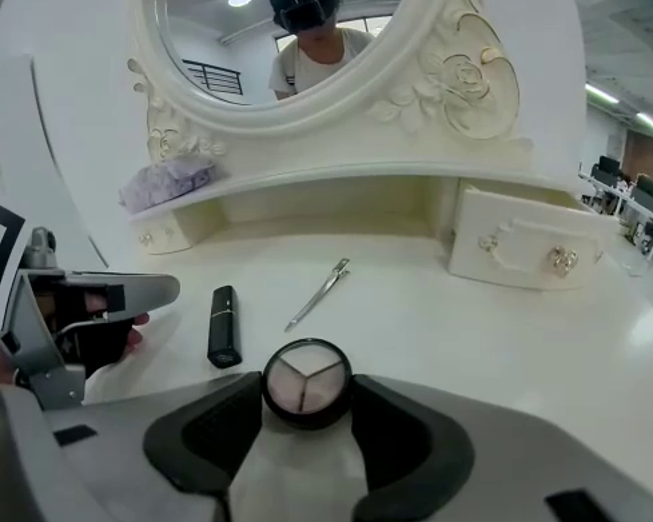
The spot at pixel (234,226) lies at roughly 362mm from the camera.
The vector from the spot at pixel (192,218) to the compact at (307,385) has a length of 347mm.
The z-distance from the camera to the compact at (307,385) is 91mm.
